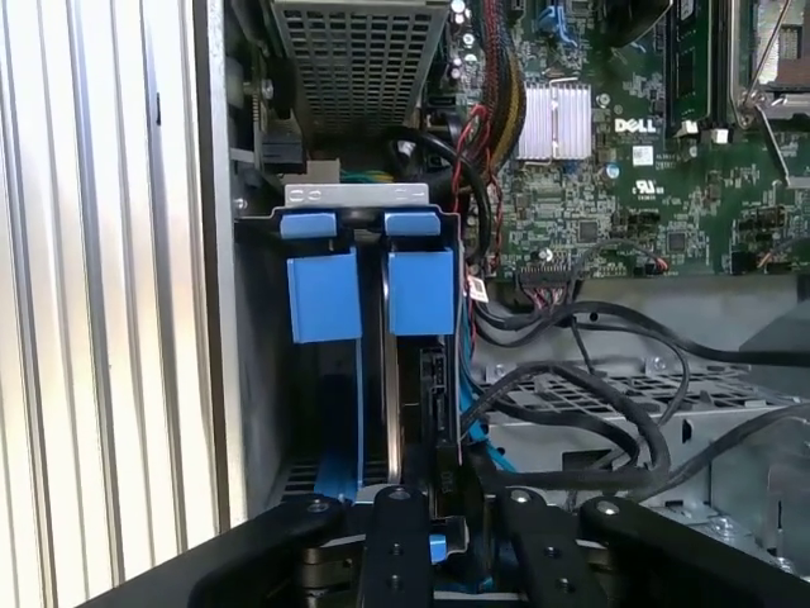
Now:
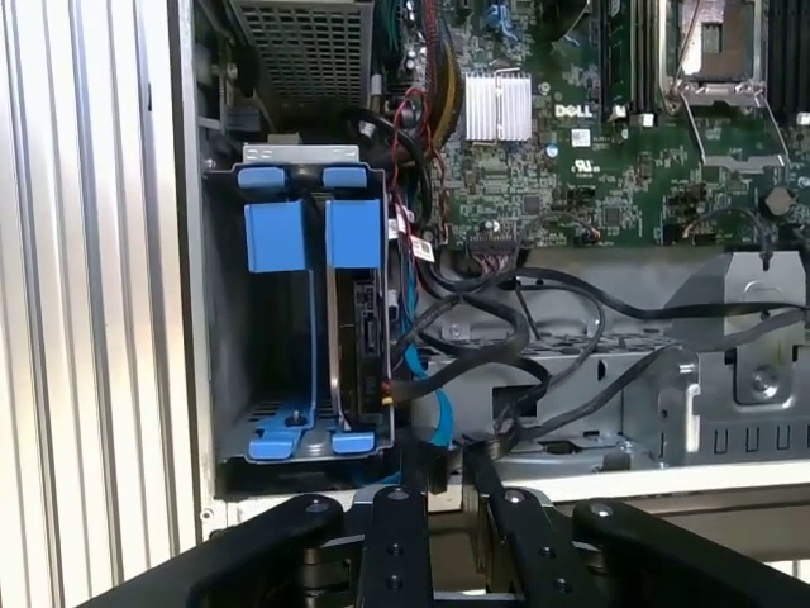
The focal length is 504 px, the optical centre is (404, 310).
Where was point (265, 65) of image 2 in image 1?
[301, 79]
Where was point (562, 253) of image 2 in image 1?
[620, 284]
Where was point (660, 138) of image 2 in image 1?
[730, 156]
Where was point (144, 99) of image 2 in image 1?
[152, 112]
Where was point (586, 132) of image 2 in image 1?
[649, 149]
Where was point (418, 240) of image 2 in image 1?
[472, 278]
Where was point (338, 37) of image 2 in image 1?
[396, 47]
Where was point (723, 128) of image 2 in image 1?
[799, 144]
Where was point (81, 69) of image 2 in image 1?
[81, 79]
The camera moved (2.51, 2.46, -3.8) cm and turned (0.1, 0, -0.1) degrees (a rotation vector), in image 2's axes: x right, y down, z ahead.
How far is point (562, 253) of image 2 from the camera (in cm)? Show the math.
Same point in image 1: (620, 284)
Lens distortion: small
Corrected for the turn = (620, 284) rotated by (-0.1, 0, 0.1) degrees = (620, 285)
Shift in x = 620 - 562 = 58 px
Pixels from centre = 620 - 404 = 216 px
Depth = (focal length × move right - pixels from centre × move ahead) / shift = (504 × 2.51 - 216 × (-3.8)) / 58 = (1265.04 - (-820.8)) / 58 = 2085.84 / 58 = 36.0 cm
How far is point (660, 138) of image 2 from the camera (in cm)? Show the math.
Same point in image 1: (730, 156)
Lens distortion: small
Corrected for the turn = (730, 156) rotated by (-0.1, 0, 0.1) degrees = (730, 158)
Shift in x = 730 - 660 = 70 px
Pixels from centre = 730 - 404 = 326 px
Depth = (focal length × move right - pixels from centre × move ahead) / shift = (504 × 2.51 - 326 × (-3.8)) / 70 = (1265.04 - (-1238.8)) / 70 = 2503.84 / 70 = 35.8 cm
